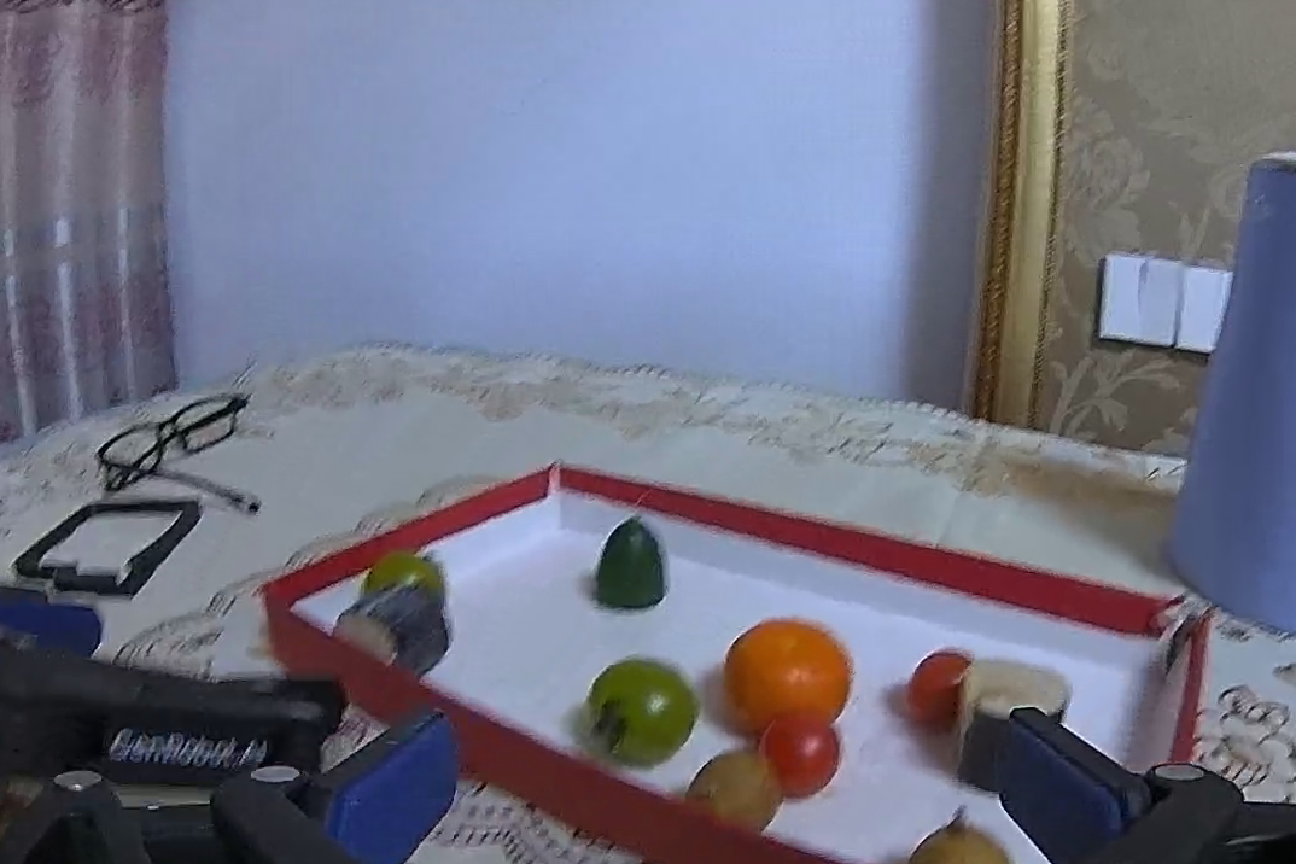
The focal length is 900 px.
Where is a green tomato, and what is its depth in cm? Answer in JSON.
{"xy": [641, 710], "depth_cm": 27.1}
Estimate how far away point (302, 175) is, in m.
1.136
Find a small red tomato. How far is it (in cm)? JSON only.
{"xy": [801, 742], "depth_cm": 26.6}
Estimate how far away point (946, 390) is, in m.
1.050
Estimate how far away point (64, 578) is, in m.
0.362
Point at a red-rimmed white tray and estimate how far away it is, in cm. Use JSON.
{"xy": [513, 552], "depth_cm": 43.5}
